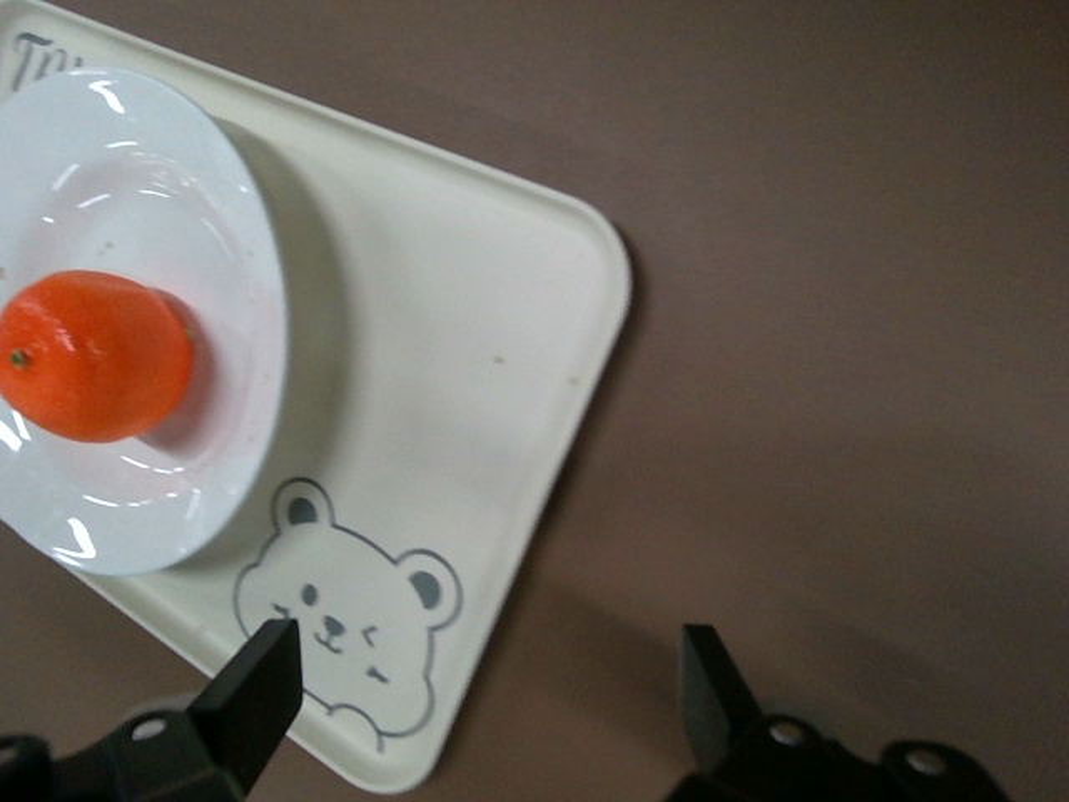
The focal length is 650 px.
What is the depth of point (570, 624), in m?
0.256
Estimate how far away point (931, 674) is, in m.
0.212
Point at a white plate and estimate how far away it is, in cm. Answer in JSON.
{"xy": [116, 184], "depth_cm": 31.0}
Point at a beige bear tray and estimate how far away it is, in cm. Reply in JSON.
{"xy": [451, 366], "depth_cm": 26.4}
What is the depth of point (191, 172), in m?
0.287
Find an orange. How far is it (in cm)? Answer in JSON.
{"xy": [92, 353], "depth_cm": 25.8}
